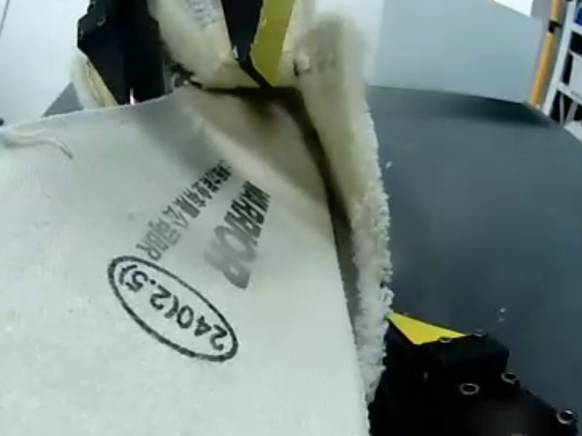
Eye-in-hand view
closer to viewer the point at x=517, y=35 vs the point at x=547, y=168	the point at x=547, y=168
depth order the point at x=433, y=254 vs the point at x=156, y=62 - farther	the point at x=433, y=254
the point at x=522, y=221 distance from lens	191 millimeters
